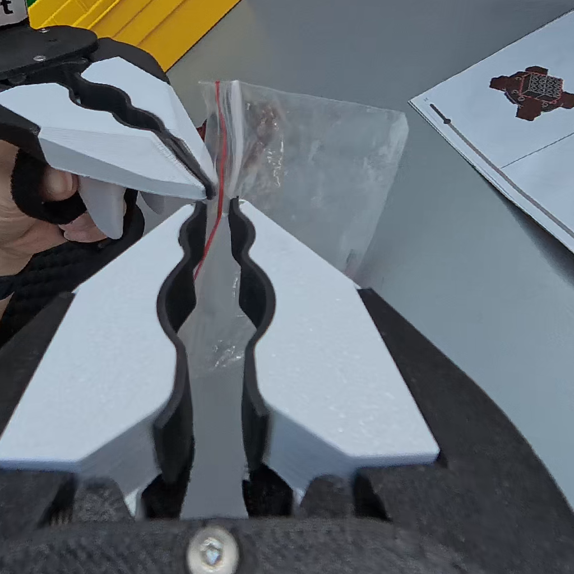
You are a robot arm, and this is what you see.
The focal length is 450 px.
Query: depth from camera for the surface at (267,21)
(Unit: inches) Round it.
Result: 19 in
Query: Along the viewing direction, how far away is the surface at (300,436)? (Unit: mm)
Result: 71 mm
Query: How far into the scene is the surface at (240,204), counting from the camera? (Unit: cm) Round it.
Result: 13 cm
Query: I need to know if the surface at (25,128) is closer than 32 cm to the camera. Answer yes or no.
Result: yes
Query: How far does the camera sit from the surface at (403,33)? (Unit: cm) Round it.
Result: 40 cm
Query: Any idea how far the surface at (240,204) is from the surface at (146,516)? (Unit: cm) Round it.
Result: 22 cm
